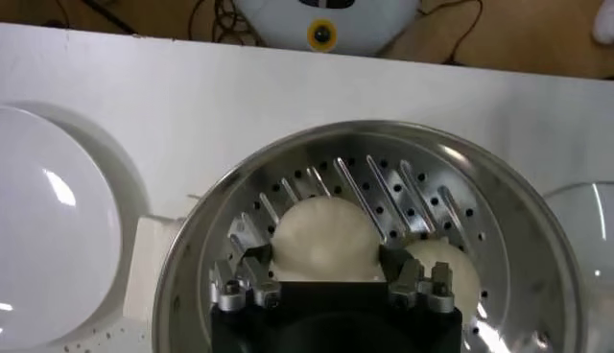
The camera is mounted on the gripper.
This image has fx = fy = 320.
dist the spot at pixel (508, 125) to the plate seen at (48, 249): 64.7 cm.
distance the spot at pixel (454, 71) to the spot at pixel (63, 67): 50.9 cm.
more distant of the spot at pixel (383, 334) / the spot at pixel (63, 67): The spot at pixel (63, 67).
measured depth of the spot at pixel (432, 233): 27.9 cm.
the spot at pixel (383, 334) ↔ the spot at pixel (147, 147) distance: 39.4 cm.
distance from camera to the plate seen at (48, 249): 42.7 cm.
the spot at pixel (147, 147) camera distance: 41.6 cm.
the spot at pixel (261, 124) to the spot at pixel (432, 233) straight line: 25.0 cm.
